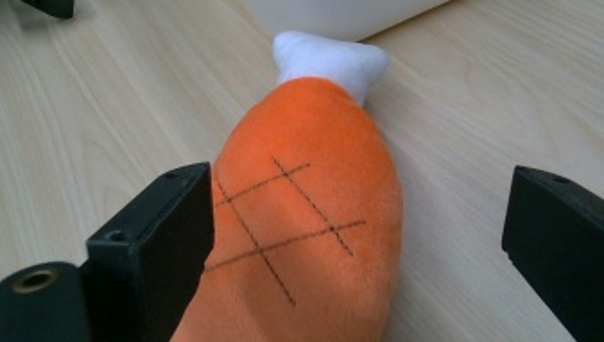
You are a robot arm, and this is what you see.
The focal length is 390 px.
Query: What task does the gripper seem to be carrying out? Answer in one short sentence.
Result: The gripper seems to be lining up to grasp a soft toy.
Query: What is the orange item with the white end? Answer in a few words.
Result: A plush drumstick toy
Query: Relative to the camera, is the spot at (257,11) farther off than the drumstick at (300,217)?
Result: yes
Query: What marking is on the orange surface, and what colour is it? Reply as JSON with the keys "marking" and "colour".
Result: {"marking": "crisscross lines", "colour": "dark"}
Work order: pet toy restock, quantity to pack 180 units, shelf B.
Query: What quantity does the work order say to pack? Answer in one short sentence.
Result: The work order says to pack 180 units.
